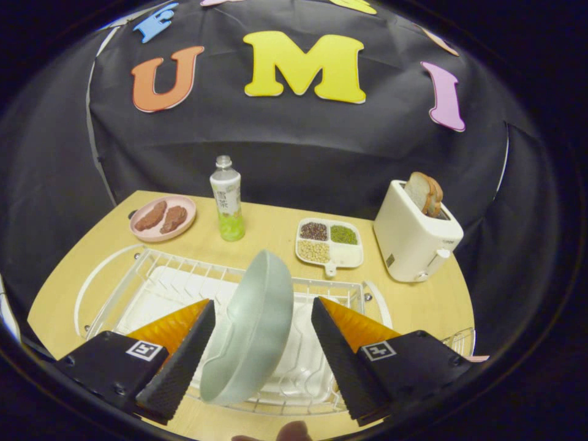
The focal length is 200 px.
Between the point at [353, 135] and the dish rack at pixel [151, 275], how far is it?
66.1 centimeters.
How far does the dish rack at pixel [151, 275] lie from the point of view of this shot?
31.7 centimeters.
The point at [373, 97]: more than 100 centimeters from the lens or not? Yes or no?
No.
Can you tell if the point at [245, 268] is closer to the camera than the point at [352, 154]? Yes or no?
Yes.
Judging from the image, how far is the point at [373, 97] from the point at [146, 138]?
76.9 centimeters.
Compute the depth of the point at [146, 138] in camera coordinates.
50.3 centimeters.
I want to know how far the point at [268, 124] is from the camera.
50.7 centimeters.
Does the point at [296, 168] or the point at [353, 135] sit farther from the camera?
The point at [296, 168].
